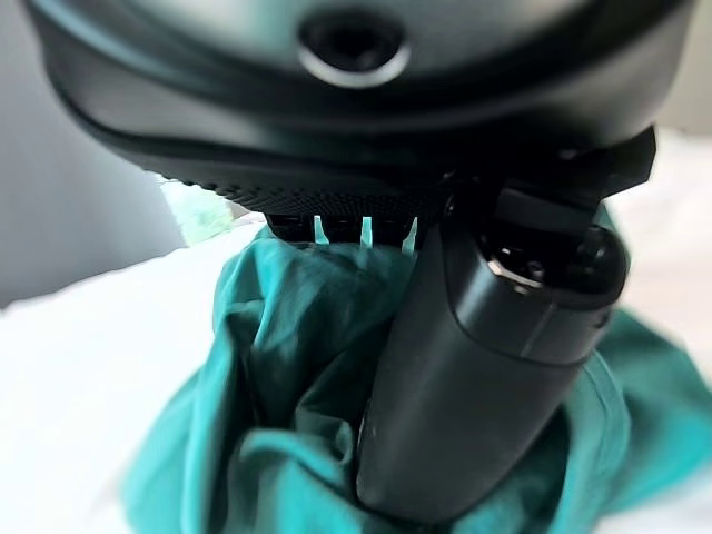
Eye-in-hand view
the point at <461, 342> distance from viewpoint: 55 mm
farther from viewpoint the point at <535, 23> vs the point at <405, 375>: The point at <405, 375>
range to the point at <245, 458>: 89 mm
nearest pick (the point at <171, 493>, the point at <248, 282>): The point at <171, 493>
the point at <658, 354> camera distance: 107 mm
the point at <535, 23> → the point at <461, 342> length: 43 mm
